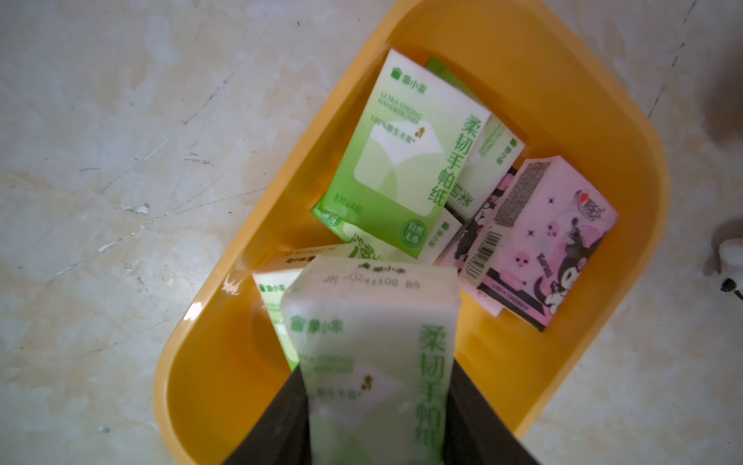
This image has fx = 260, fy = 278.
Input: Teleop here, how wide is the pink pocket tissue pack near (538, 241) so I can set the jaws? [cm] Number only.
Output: 5.5
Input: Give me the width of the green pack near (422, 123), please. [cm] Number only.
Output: 5.2
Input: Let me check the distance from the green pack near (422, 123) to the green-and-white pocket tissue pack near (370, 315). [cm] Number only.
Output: 8.7
